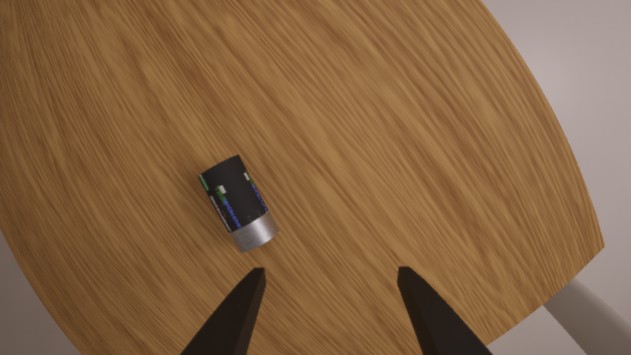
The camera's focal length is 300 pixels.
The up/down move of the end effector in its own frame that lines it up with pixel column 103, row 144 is three inches up.
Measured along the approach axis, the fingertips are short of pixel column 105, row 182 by three inches.
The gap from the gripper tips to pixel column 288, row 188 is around three inches.
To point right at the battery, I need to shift two inches left and one inch up.
